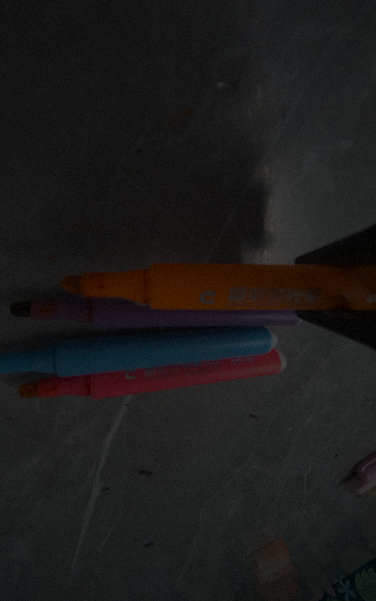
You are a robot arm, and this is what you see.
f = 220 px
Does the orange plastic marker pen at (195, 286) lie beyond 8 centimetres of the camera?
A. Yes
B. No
B
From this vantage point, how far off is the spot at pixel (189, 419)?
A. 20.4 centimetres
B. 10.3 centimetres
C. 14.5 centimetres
C
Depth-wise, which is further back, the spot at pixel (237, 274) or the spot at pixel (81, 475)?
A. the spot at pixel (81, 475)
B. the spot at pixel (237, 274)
A
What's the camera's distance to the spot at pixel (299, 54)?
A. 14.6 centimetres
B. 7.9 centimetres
B
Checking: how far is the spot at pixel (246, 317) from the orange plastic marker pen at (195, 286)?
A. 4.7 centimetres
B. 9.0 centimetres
A
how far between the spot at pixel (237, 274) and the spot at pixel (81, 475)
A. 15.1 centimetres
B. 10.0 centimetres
A
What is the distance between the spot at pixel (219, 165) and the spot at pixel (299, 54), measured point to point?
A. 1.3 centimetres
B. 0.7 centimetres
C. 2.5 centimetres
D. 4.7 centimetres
D
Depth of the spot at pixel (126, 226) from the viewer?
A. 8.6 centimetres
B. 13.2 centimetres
A
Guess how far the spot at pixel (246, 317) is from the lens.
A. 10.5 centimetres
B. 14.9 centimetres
A
